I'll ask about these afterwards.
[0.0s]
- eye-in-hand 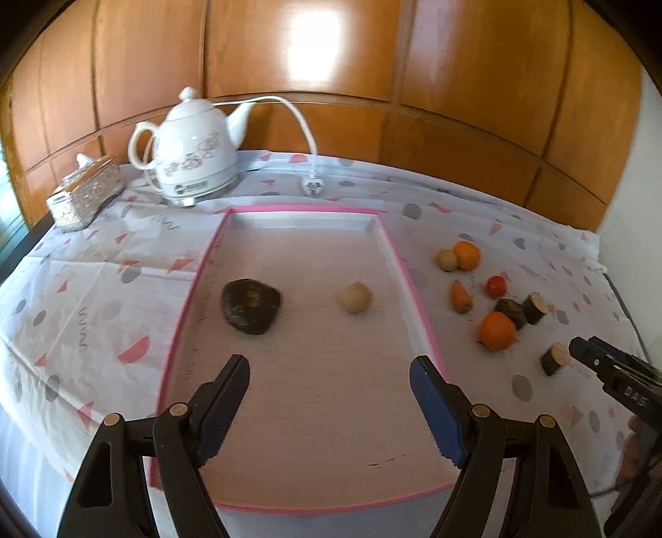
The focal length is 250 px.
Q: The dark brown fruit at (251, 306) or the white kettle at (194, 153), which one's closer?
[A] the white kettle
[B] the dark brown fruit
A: B
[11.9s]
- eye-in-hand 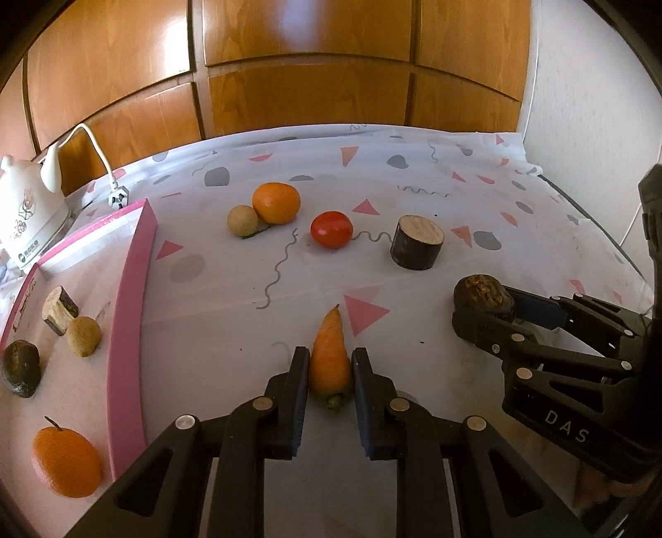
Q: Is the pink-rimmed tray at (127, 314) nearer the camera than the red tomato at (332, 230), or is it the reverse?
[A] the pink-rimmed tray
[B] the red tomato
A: A
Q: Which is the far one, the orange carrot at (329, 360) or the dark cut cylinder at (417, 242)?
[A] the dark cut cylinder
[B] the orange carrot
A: A
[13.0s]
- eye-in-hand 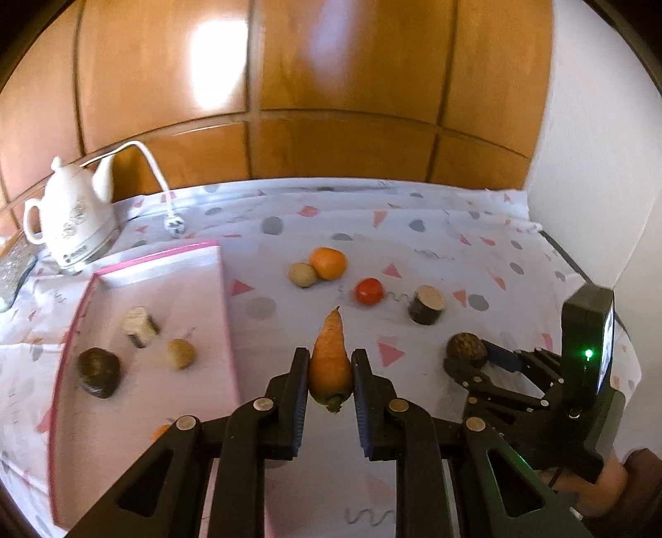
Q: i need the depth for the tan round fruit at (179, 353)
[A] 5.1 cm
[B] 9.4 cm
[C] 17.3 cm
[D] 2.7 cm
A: C
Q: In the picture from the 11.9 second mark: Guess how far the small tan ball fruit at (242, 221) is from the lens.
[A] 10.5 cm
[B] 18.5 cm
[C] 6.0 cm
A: B
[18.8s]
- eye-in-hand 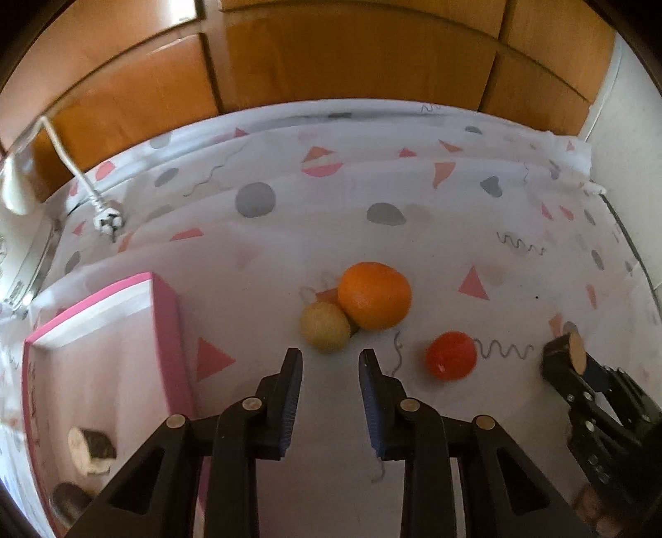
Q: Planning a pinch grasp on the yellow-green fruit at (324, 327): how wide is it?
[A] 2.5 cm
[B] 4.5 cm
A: A
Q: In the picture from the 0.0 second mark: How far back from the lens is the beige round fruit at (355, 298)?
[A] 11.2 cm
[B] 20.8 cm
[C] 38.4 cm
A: B
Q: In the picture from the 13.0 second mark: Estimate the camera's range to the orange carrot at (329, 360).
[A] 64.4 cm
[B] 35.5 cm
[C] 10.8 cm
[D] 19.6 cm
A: C
